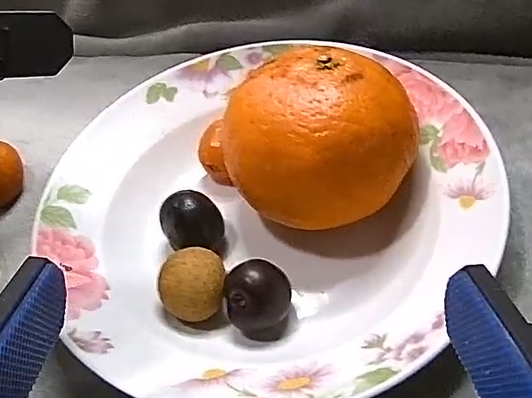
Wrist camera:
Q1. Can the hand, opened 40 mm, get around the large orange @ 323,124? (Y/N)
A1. N

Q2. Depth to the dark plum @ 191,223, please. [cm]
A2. 19.9 cm

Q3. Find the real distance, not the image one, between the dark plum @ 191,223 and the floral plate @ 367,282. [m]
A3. 0.068 m

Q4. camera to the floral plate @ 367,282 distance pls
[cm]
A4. 18.6 cm

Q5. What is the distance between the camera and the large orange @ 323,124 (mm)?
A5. 175 mm

